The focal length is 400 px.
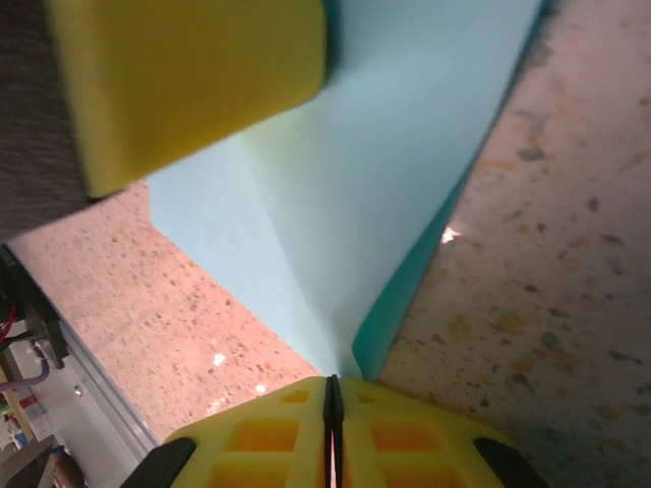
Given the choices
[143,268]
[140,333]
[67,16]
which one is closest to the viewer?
[67,16]

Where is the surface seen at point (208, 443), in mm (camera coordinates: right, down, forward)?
(-18, 30, 61)

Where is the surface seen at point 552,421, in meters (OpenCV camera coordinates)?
(0.036, 0.028, 0.063)

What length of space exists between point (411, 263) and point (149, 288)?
126 mm

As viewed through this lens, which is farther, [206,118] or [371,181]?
[371,181]

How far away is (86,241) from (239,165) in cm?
14.3

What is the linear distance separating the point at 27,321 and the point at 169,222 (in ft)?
1.154

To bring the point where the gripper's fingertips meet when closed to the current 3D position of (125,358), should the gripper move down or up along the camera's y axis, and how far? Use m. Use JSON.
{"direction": "down", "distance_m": 0.028}

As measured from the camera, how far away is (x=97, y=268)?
20.0 centimetres

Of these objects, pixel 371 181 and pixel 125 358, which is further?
pixel 125 358

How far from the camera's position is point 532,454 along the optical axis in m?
0.068

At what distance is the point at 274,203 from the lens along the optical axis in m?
0.090

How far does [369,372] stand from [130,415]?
0.790 feet

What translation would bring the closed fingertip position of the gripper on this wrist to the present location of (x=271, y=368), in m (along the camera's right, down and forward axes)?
(-0.018, 0.001, 0.024)

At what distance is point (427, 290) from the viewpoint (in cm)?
7.0

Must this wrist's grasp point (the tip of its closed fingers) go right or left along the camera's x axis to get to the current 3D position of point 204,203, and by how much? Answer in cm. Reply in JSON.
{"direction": "left", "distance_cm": 3.5}

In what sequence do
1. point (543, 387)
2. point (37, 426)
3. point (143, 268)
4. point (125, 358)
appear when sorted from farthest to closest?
point (37, 426) > point (125, 358) > point (143, 268) > point (543, 387)

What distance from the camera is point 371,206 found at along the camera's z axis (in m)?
0.072

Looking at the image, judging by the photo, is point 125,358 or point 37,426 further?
point 37,426

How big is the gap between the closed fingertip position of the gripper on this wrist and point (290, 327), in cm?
2.0

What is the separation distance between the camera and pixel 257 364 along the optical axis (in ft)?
0.398

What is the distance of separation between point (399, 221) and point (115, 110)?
4.6 cm

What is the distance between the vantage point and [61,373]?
0.398m

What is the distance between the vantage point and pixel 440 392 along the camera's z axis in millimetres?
77

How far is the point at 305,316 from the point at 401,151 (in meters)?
0.049

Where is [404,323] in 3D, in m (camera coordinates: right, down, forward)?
(0.015, 0.015, 0.077)

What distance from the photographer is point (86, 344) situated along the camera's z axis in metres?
0.280
